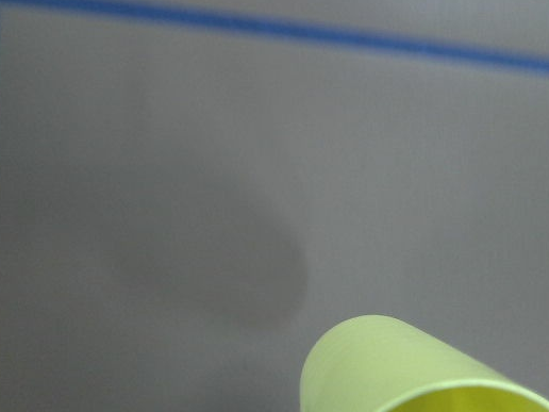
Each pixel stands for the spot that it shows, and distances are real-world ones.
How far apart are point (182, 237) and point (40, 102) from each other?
0.328 ft

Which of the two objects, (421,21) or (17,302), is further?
(421,21)

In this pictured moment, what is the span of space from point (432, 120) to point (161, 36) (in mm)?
157

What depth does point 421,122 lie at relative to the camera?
0.922ft

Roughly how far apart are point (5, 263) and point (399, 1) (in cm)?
25.3

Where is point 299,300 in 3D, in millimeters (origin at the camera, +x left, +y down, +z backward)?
(-14, 51, -271)

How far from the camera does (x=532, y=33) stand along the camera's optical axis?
11.38 inches

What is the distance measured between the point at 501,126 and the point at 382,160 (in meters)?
0.075

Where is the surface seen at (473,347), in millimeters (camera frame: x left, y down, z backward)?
(-114, 81, -286)

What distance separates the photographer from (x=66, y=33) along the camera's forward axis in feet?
0.832

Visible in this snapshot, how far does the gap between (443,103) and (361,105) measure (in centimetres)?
4.9

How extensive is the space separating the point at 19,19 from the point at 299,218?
17.8 cm

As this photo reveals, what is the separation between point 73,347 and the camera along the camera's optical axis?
0.254 m

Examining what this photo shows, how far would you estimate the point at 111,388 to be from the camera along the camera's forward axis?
0.256 metres

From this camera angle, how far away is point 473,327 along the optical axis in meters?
0.286

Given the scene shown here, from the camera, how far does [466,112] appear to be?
28.5cm

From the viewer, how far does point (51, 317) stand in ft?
0.828

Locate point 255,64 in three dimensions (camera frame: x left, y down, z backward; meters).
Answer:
(0.010, -0.077, -0.267)

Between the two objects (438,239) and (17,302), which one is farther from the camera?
(438,239)

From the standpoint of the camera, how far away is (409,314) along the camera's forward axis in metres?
0.280
